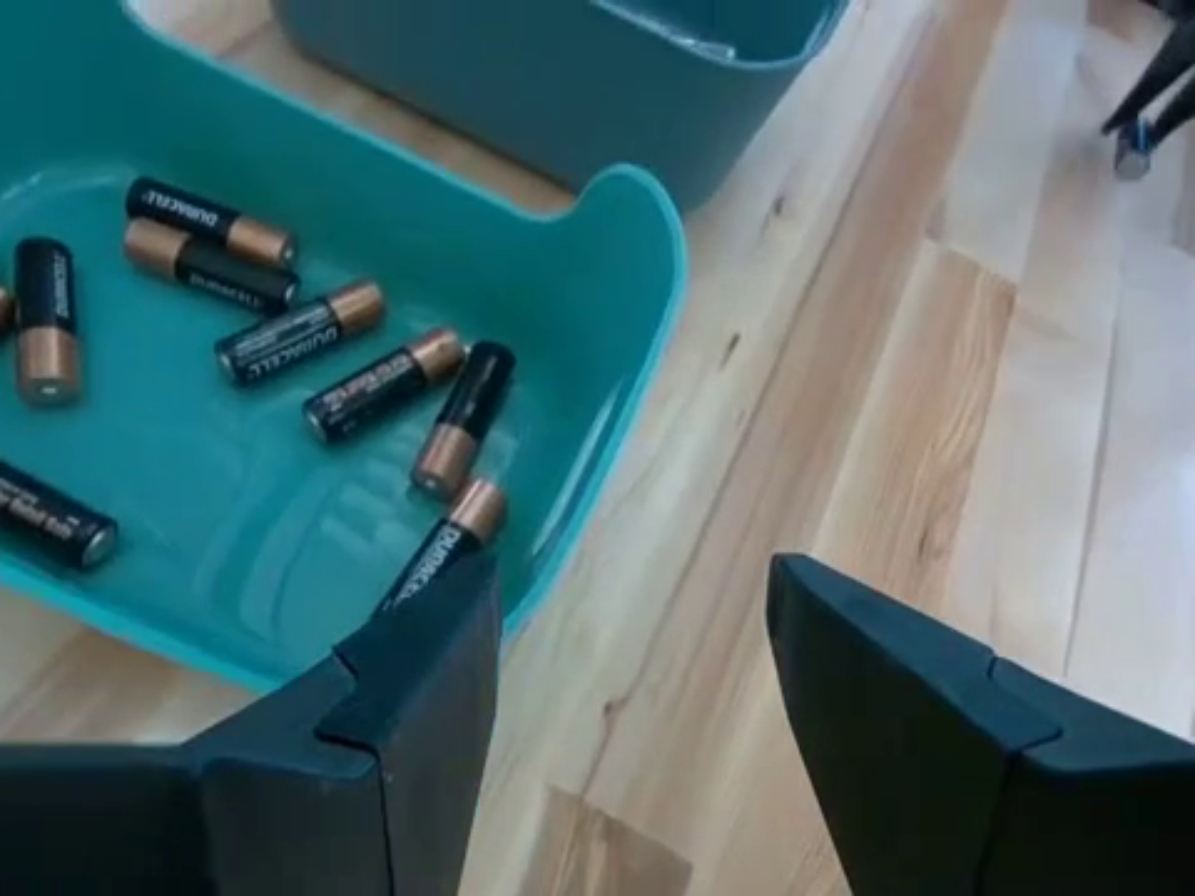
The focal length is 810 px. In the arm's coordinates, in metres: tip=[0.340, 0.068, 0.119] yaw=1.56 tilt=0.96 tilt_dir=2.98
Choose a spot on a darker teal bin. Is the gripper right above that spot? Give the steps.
Darker teal bin: pixel (586, 83)
Spot straight below the gripper: (516, 781)
Error right in the image ~ 0.005 m
Error up in the image ~ 0.190 m
Image right, in the arm's axes = (cos(yaw), sin(yaw)) = (cos(1.56), sin(1.56)) = (0.011, 1.000)
Image up, in the arm's axes = (-sin(yaw), cos(yaw)) = (-1.000, 0.011)
Move = error right * image right + error up * image up = 0.005 * (0.011, 1.000) + 0.190 * (-1.000, 0.011) = (-0.190, 0.007) m
Goal = tip + move = (0.340, 0.068) + (-0.190, 0.007) = (0.150, 0.075) m
Length of the move = sqrt((-0.190)**2 + 0.007**2) = 0.190 m
Lined up (within 0.02 m)? 0.190 >= 0.02, so no
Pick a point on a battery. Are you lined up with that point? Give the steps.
Battery: pixel (265, 349)
Spot straight below the gripper: (516, 781)
Error right in the image ~ -0.077 m
Error up in the image ~ 0.105 m
Image right, in the arm's axes = (cos(yaw), sin(yaw)) = (cos(1.56), sin(1.56)) = (0.011, 1.000)
Image up, in the arm's axes = (-sin(yaw), cos(yaw)) = (-1.000, 0.011)
Move = error right * image right + error up * image up = -0.077 * (0.011, 1.000) + 0.105 * (-1.000, 0.011) = (-0.106, -0.076) m
Goal = tip + move = (0.340, 0.068) + (-0.106, -0.076) = (0.234, -0.008) m
Length of the move = sqrt((-0.106)**2 + (-0.076)**2) = 0.130 m
Lined up (within 0.02 m)? 0.130 >= 0.02, so no
